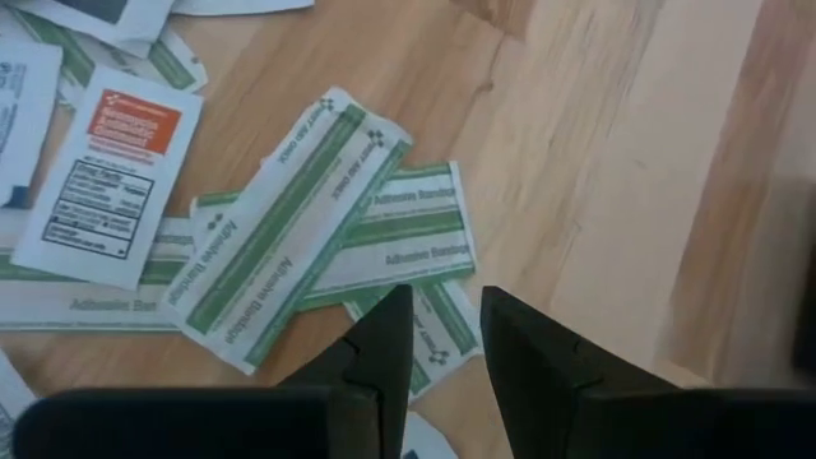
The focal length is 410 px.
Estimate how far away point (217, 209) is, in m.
0.125
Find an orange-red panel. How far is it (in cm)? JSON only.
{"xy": [133, 124], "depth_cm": 12.4}
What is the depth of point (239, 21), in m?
0.137
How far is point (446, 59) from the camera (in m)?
0.150
